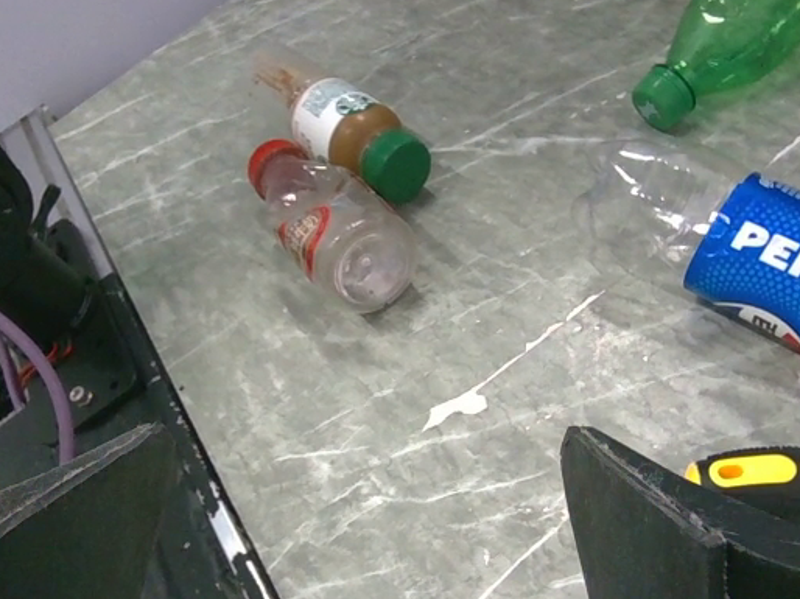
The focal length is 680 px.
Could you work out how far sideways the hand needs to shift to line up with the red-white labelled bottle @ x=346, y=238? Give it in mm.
left: 19 mm
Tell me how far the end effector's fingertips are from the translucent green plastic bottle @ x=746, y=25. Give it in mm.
approximately 332 mm
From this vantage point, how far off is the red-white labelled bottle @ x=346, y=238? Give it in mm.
approximately 339 mm
